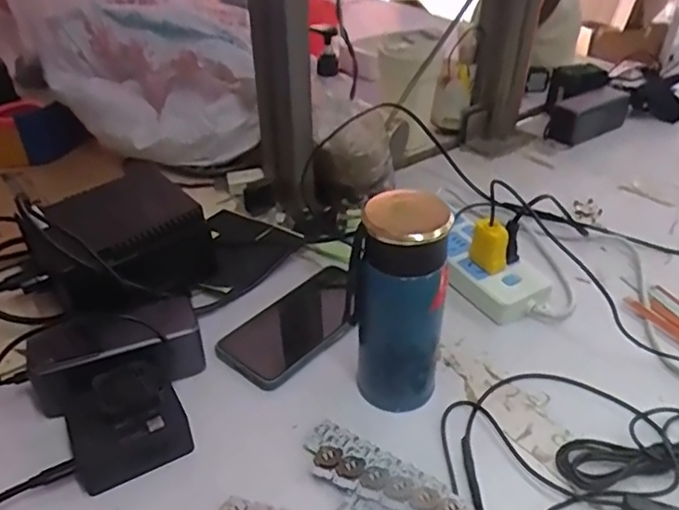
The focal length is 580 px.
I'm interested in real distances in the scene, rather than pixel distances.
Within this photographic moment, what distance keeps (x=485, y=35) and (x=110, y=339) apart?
646 millimetres

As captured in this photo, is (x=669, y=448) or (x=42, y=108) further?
(x=42, y=108)

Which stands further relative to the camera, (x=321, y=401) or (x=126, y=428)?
(x=321, y=401)

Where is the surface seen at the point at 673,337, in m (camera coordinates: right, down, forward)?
(0.304, 0.075, 0.522)

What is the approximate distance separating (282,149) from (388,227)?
311mm

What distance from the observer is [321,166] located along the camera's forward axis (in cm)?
63.4

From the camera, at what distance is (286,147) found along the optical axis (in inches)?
25.45

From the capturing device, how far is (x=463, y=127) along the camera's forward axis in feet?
2.763

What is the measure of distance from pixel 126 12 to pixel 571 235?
0.636m

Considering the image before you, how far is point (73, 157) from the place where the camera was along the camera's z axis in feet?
2.716

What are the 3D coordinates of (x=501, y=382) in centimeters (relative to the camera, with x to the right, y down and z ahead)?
(13.7, 10.8, 48.4)

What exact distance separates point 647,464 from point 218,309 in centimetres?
38.1

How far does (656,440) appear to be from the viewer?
0.421m

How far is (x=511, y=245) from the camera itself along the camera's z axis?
564 millimetres

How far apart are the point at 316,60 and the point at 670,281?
458mm

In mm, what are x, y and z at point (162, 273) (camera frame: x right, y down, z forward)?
(-165, 17, 537)

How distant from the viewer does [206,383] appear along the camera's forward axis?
1.586ft

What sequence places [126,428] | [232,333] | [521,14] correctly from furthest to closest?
[521,14] > [232,333] > [126,428]

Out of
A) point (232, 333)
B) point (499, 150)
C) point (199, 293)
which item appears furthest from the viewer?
point (499, 150)

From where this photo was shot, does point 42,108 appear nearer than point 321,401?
No

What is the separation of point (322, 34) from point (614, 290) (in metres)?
0.430

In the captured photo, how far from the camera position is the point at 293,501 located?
0.392 m

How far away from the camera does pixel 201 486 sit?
1.321 feet
